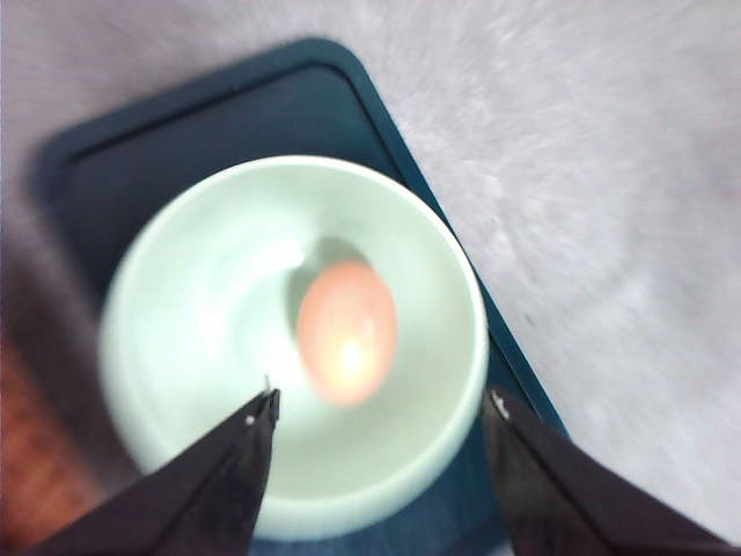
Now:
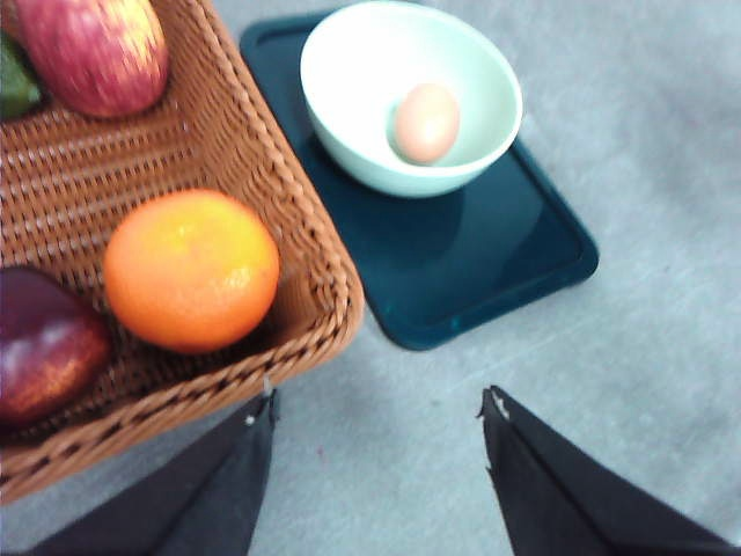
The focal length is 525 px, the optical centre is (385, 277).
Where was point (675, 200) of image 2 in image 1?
[690, 343]
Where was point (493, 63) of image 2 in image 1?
[444, 244]
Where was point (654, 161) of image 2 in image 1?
[670, 280]
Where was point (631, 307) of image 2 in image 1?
hidden
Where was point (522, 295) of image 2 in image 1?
out of view
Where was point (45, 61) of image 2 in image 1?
out of view
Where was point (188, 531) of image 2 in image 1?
on the gripper
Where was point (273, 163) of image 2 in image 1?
out of view
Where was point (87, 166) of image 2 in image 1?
out of view
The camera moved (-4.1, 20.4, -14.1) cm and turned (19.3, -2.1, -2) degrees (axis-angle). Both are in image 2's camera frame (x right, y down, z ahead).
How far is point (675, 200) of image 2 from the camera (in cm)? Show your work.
Same point in image 1: (690, 343)
Lens distortion: small
Without the rotation = (690, 343) rotated by (-19.3, 2.1, 2) degrees = (747, 556)
Shift in y = 556 − 200 = 356 px
Pixels from centre = 556 − 277 = 279 px
Depth = (focal length × move down − pixels from centre × move ahead) ÷ shift = (525 × 20.4 − 279 × (-14.1)) ÷ 356 = (10710 − (-3933.9)) ÷ 356 = 14643.9 ÷ 356 = 41.1 cm
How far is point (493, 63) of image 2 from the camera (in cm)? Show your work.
Same point in image 1: (444, 244)
Lens distortion: small
Without the rotation = (444, 244) rotated by (-19.3, 2.1, 2) degrees = (464, 427)
Shift in y = 427 − 63 = 364 px
Pixels from centre = 427 − 277 = 150 px
Depth = (focal length × move down − pixels from centre × move ahead) ÷ shift = (525 × 20.4 − 150 × (-14.1)) ÷ 364 = (10710 − (-2115)) ÷ 364 = 12825 ÷ 364 = 35.2 cm
